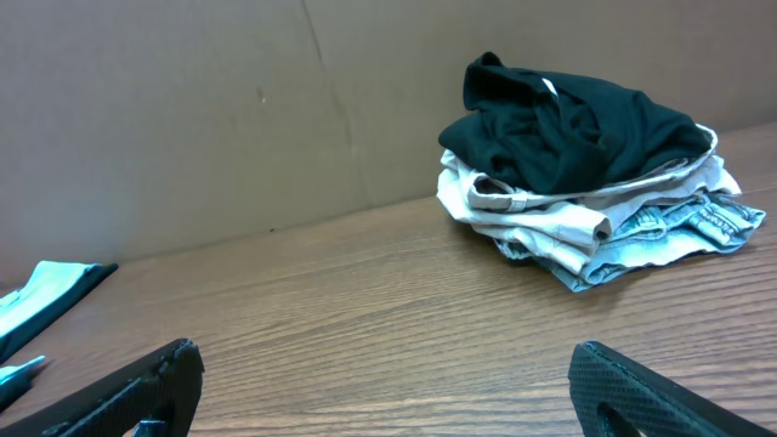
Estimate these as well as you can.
Is the light-blue garment @ (705, 225) less than 20 cm from the gripper's fingertips? Answer yes or no. No
Left or right of the claw is the black garment @ (576, 141)? Right
What's the approach-axis offset to the black garment @ (576, 141) from the fingertips? 26.3 cm
